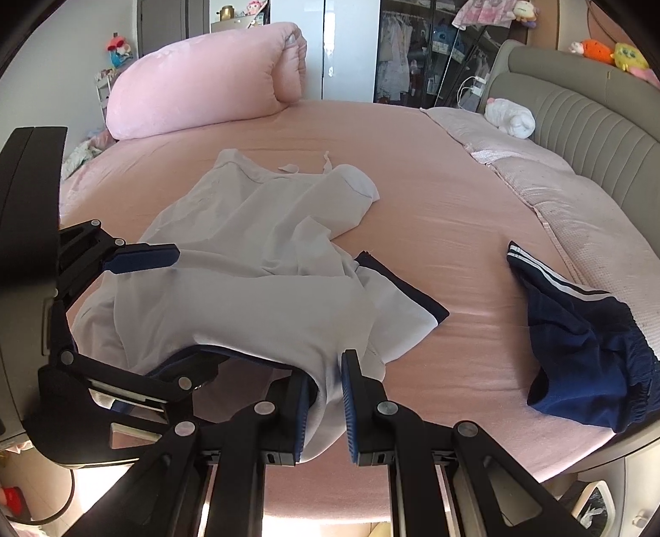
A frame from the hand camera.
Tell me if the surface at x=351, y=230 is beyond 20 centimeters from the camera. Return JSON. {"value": true}
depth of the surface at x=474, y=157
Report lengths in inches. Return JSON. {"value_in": 23.9}
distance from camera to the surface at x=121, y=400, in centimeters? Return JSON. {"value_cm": 7.3}
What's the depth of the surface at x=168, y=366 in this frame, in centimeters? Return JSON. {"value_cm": 10.2}
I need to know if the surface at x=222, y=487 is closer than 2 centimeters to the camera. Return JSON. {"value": false}
